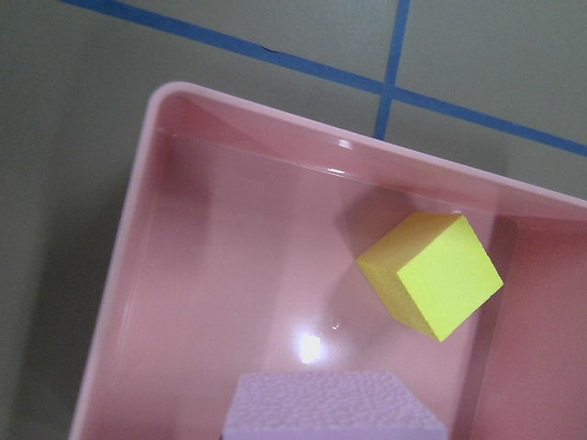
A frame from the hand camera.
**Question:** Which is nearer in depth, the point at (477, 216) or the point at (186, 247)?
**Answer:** The point at (186, 247)

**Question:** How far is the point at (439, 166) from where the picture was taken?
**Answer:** Approximately 226 mm

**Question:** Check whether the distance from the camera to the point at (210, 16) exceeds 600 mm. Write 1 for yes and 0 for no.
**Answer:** 0

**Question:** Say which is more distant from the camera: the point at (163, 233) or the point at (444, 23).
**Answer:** The point at (444, 23)

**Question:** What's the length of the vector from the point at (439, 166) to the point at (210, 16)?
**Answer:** Approximately 179 mm

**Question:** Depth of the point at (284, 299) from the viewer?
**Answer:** Approximately 305 mm

